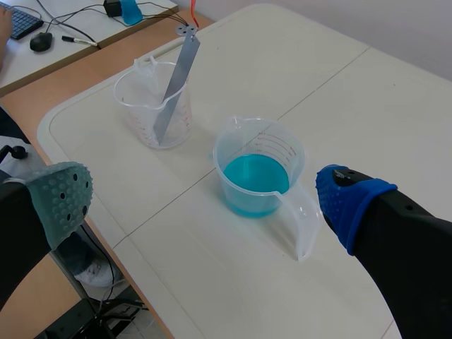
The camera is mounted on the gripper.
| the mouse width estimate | 63 mm |
